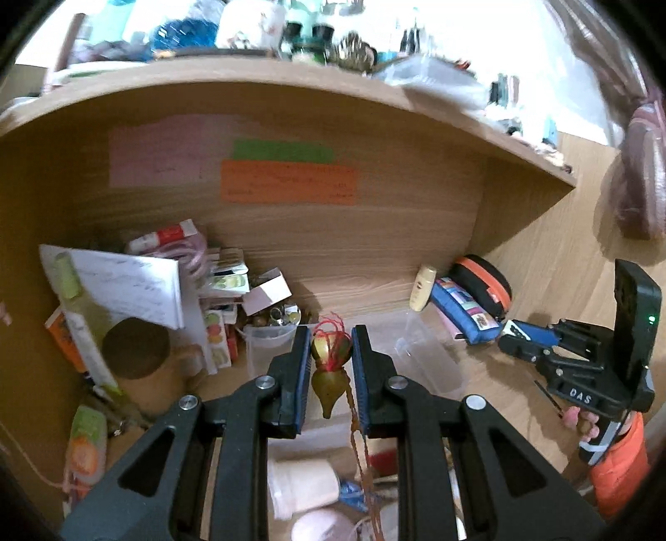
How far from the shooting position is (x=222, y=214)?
1.062 feet

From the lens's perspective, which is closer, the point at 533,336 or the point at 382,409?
the point at 382,409

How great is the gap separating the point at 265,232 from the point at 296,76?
269 millimetres

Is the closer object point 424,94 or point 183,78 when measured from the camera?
point 183,78

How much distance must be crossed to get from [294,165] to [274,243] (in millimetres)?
117

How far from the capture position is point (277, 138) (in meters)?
0.296

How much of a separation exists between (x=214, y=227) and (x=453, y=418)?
0.350 metres

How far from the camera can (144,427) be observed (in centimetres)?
20.8

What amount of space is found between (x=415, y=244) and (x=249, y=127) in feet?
1.169

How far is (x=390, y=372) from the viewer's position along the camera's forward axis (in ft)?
0.300

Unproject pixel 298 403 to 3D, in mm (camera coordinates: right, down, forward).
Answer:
(-11, 44, 76)

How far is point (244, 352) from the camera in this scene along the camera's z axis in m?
0.363

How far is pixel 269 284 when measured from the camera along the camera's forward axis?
0.339 meters

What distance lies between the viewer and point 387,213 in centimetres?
41.9

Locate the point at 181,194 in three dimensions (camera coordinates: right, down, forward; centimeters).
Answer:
(-20.2, -10.1, 29.0)

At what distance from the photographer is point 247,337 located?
0.302m

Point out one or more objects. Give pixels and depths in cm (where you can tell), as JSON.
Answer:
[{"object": "clear plastic bin", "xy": [421, 358]}, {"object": "small gold gourd charm", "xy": [329, 368], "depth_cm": 10.6}]

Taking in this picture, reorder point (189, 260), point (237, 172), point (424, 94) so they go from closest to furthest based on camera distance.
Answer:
point (424, 94) < point (189, 260) < point (237, 172)
